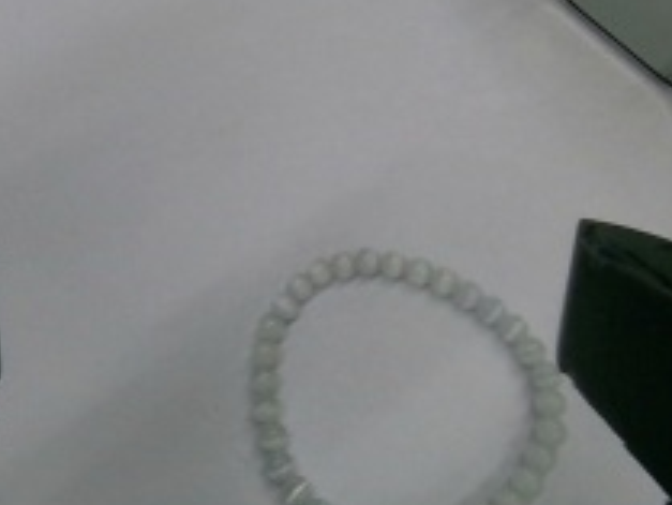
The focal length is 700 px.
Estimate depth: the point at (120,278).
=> 15.1 cm, roughly.
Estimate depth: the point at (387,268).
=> 16.1 cm, roughly.
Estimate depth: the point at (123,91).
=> 17.1 cm, roughly.
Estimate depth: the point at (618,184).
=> 18.0 cm, roughly.
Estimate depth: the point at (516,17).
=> 19.7 cm, roughly.
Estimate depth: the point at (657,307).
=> 8.7 cm, roughly.
